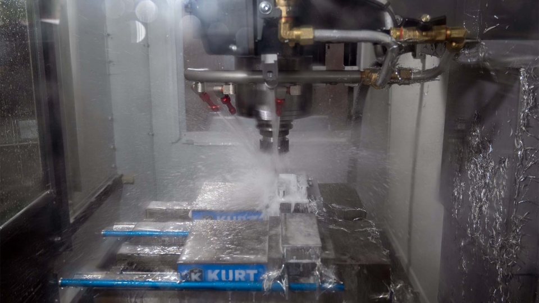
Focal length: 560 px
The metal bracket: how wide? In inches, please. Number only.
1.0
Across, is the machined part at 300,238 bigger than 2 inches? Answer yes or no.
yes
In terms of distance to the camera, which is greater: the brass fitting at 432,36 or the blue vise label at 222,272?
blue vise label
